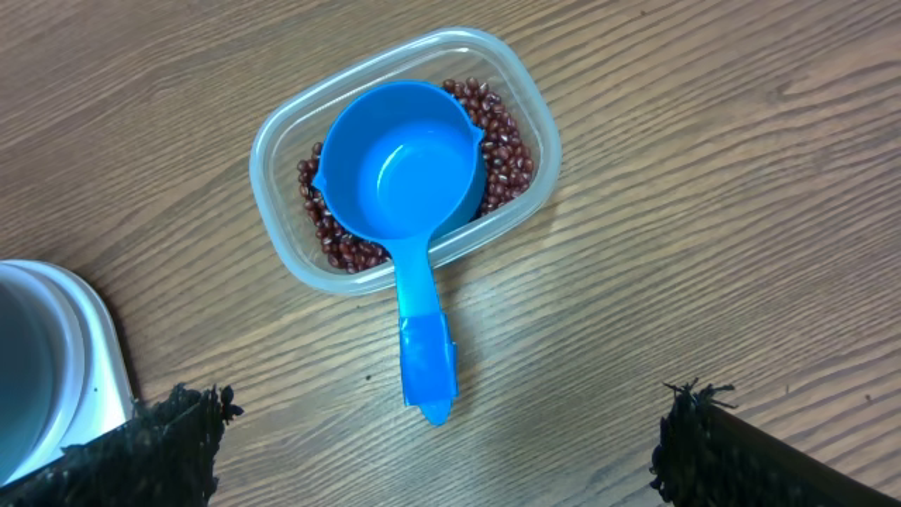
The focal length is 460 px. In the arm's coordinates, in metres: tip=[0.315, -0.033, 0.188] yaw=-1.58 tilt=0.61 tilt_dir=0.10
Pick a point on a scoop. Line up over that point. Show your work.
Scoop: pixel (401, 173)
Where the gripper would land: (471, 361)
Offset right in the picture ≈ -0.041 m
Offset up in the picture ≈ 0.114 m
Picture right, in the arm's axes = (cos(yaw), sin(yaw)) = (cos(-1.58), sin(-1.58)) = (-0.009, -1.000)
Picture up, in the arm's axes = (-sin(yaw), cos(yaw)) = (1.000, -0.009)
Move = offset right × picture right + offset up × picture up = -0.041 × (-0.009, -1.000) + 0.114 × (1.000, -0.009) = (0.114, 0.040) m
Target = tip + move = (0.315, -0.033) + (0.114, 0.040) = (0.429, 0.007) m
Distance to move = √(0.114² + 0.040²) = 0.121 m
Lined up before moving (within 0.02 m)? 0.121 ≥ 0.02, so no
